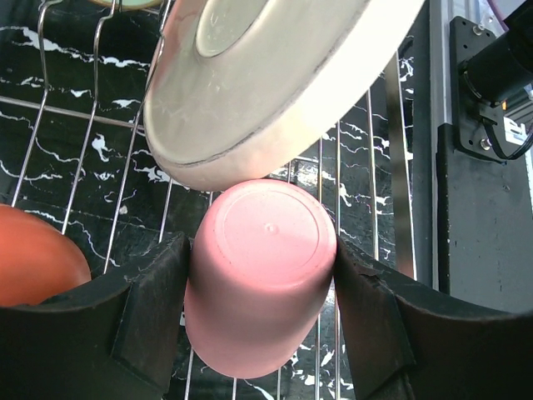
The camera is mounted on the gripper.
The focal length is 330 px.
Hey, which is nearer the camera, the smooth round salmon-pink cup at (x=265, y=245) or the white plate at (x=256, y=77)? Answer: the smooth round salmon-pink cup
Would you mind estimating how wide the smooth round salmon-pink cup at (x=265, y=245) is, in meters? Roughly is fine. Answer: 0.05 m
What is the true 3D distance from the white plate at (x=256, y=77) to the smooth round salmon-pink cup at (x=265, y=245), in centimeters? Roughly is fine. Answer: 7 cm
